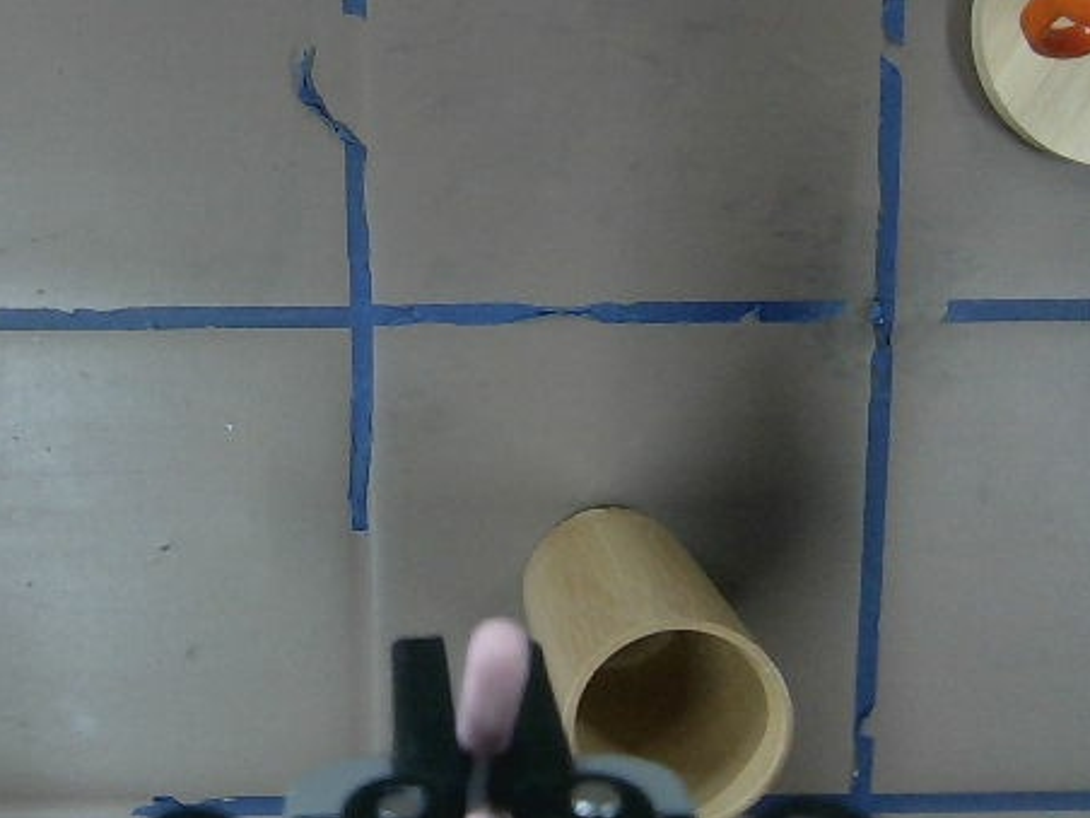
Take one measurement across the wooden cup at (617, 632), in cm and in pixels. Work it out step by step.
Actual size: about 14.2 cm
Edge pixels: (545, 535), (746, 804)
Size in pixels = sqrt((746 - 545)^2 + (804 - 535)^2) = 336 px
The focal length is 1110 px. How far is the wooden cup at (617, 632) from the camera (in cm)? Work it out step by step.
Depth = focal length * actual size / size in pixels = 1110 * 14.2 / 336 = 46.9 cm
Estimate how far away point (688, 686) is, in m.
0.477
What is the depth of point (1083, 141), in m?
0.482
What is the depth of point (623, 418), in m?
0.512
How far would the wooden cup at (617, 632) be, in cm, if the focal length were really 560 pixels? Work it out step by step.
Depth = focal length * actual size / size in pixels = 560 * 14.2 / 336 = 23.7 cm
